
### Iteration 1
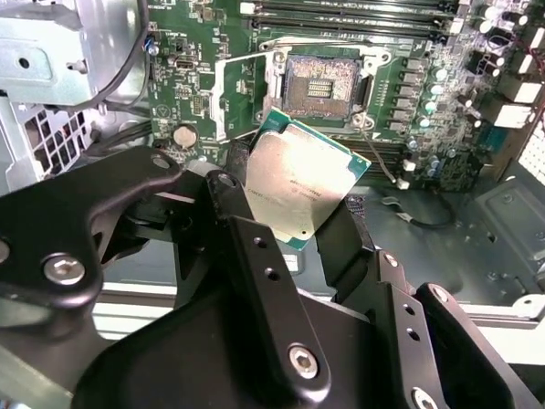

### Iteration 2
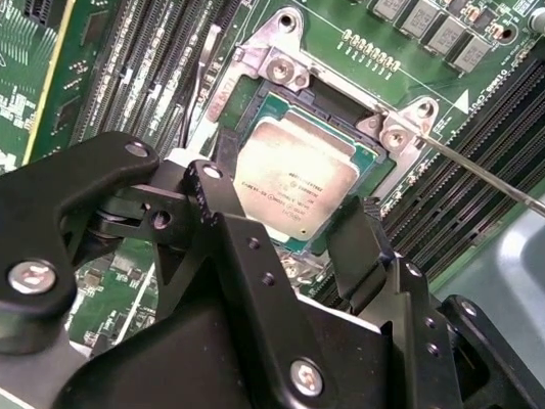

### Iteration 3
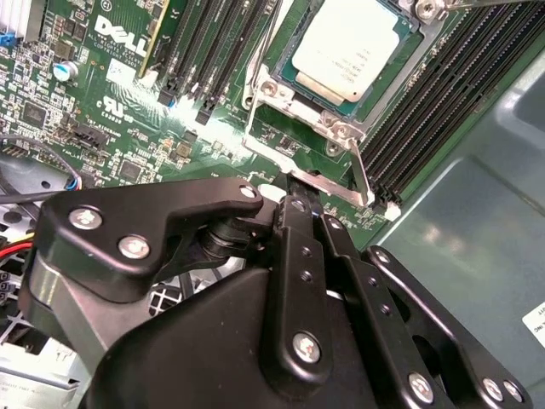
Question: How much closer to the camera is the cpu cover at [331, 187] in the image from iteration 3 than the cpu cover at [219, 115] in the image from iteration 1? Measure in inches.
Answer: 3.8 inches

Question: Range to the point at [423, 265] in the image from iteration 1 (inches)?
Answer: approximately 10.9 inches

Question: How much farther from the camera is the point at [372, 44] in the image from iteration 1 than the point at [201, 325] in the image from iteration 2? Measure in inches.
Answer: 8.2 inches

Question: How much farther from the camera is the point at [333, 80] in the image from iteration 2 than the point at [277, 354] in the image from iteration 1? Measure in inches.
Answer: 2.8 inches

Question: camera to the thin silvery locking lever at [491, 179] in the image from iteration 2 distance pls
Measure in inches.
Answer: approximately 4.2 inches

